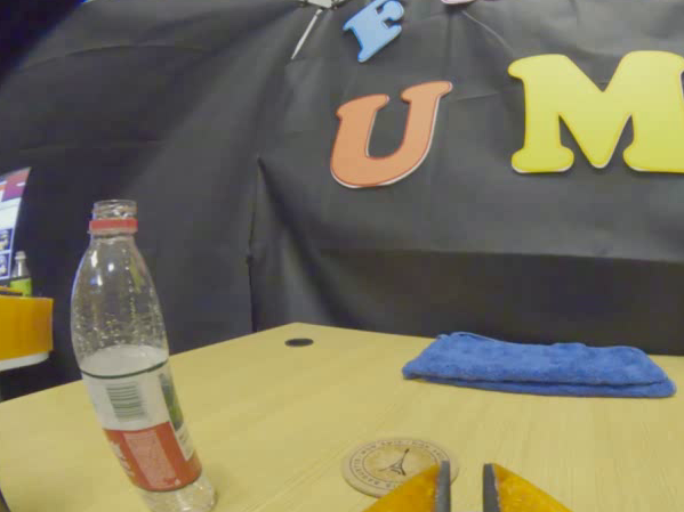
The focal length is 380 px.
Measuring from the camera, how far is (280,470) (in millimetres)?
257

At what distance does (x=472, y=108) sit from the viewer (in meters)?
0.708

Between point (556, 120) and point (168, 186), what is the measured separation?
99.4 centimetres

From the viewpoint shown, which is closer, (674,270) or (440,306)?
(674,270)

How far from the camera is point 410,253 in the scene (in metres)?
0.744

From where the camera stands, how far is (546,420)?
0.960 feet

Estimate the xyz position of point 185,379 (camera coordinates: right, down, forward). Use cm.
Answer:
(-27.2, 20.4, 53.9)

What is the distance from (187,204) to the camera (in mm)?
1023

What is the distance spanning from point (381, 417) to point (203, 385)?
30.2 centimetres

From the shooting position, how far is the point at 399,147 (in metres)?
0.822

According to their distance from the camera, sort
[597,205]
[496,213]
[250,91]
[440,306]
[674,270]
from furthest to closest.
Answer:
[250,91]
[440,306]
[496,213]
[597,205]
[674,270]

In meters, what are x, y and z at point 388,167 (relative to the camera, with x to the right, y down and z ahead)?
(0.096, -0.233, 0.830)

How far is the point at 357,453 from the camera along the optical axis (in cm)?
26.9

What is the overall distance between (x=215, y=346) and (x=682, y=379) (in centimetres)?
86.4

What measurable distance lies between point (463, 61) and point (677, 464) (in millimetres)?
958

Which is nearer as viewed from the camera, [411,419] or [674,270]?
[411,419]

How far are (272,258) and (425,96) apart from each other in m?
0.631

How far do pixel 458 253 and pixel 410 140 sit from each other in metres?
0.335

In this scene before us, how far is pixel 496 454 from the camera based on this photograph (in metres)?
0.245

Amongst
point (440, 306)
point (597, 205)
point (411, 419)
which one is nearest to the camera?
point (411, 419)

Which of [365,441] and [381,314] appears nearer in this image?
[365,441]

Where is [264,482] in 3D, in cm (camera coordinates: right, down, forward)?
(-7.9, 19.1, 23.8)

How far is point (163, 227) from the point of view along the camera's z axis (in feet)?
3.197
